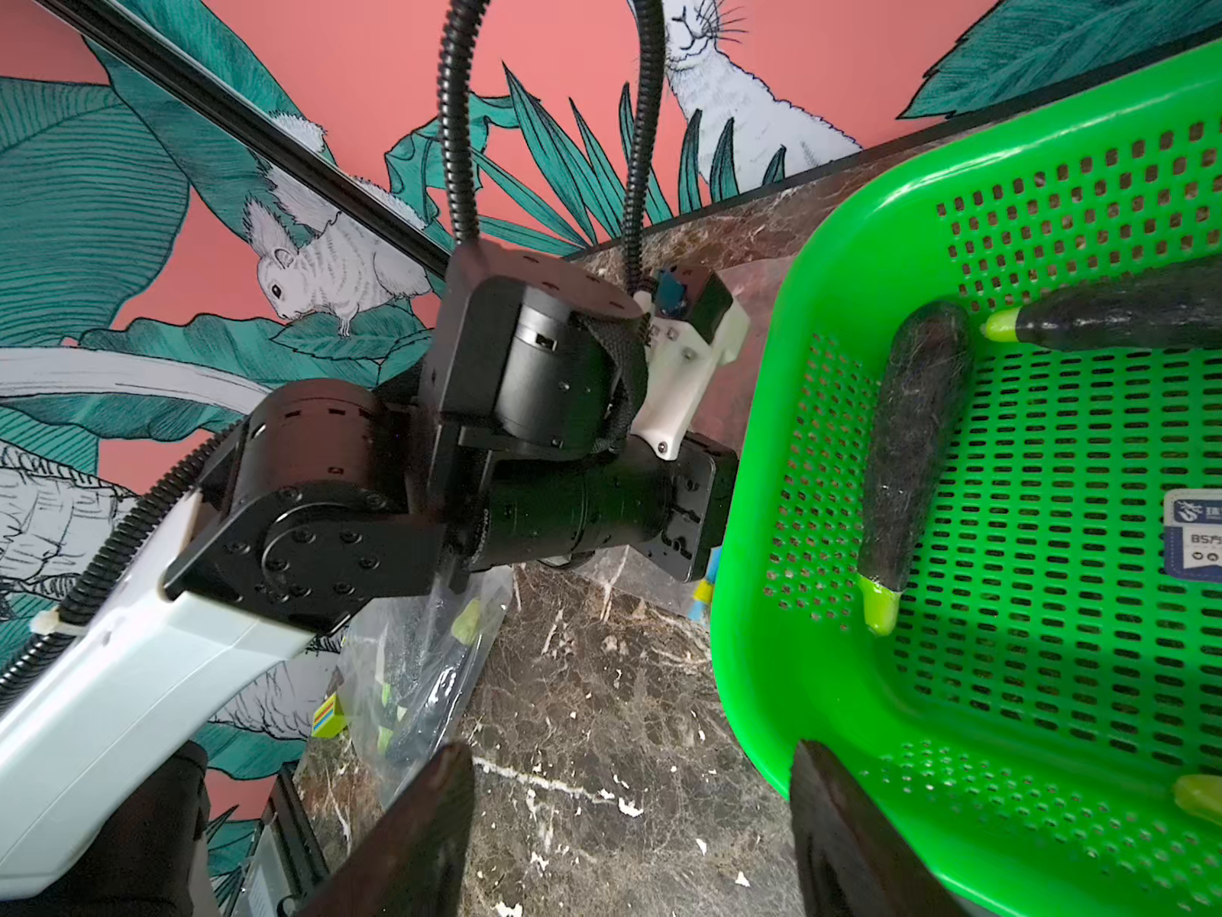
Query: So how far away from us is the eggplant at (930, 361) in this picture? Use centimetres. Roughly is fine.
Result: 26 cm.
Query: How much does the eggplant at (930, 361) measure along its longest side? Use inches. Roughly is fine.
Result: 6 in.
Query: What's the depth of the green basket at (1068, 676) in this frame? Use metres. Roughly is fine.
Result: 0.22 m.
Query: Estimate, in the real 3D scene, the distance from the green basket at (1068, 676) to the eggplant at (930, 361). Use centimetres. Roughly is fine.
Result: 14 cm.
